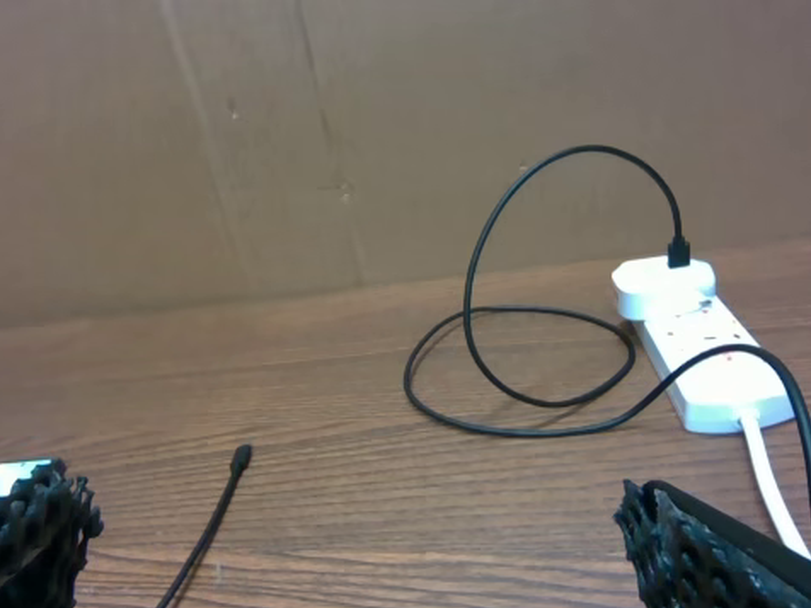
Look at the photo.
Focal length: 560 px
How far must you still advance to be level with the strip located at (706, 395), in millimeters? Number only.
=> 210
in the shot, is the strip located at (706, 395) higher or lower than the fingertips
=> higher
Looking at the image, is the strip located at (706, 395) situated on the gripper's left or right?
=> right
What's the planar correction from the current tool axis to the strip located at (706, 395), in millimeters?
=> 205 to the right and 118 down
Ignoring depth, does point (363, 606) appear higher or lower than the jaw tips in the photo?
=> lower
